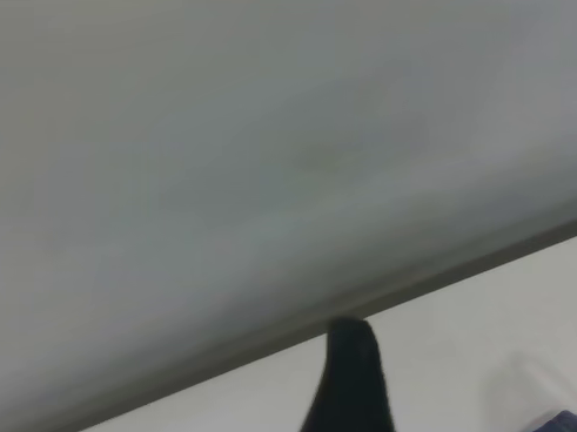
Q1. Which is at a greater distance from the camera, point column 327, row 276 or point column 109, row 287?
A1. Point column 327, row 276.

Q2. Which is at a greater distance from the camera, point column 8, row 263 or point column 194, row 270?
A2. Point column 194, row 270.

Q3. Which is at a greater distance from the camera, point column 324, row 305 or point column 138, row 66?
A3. Point column 324, row 305.

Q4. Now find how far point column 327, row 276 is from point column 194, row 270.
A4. 12 centimetres.

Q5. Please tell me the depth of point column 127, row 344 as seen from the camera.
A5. 49 centimetres.

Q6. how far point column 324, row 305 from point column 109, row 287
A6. 19 centimetres.

